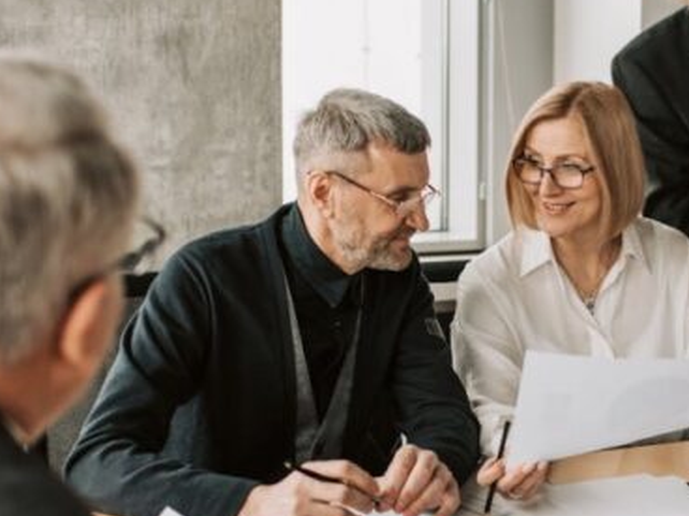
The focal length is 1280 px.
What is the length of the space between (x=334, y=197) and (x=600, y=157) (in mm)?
543

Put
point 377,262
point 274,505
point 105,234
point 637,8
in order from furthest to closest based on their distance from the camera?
point 637,8 → point 377,262 → point 274,505 → point 105,234

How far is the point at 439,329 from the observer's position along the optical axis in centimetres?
214

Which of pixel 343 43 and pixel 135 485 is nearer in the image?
pixel 135 485

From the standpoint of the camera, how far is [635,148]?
2.28m

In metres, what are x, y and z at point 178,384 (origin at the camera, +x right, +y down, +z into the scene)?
(-0.24, 0.19, 1.92)

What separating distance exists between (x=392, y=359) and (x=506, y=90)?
4.46ft

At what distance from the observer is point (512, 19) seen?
326cm

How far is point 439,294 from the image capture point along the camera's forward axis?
10.1ft

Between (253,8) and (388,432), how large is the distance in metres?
1.16

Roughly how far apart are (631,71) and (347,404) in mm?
1006

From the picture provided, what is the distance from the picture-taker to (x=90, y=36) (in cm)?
274

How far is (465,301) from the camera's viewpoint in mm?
2245

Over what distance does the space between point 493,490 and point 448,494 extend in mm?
85

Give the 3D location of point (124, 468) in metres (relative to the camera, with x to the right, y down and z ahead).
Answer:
(-0.29, 0.27, 1.70)

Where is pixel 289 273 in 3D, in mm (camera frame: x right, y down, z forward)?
(-86, 25, 2023)

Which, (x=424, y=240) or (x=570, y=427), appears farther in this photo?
(x=424, y=240)

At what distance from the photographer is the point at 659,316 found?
231 cm

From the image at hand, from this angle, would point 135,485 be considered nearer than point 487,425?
Yes

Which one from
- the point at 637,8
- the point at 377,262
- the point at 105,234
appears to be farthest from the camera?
the point at 637,8

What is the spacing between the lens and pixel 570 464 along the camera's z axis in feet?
6.36

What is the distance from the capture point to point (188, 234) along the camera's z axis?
288cm

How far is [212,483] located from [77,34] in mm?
1378
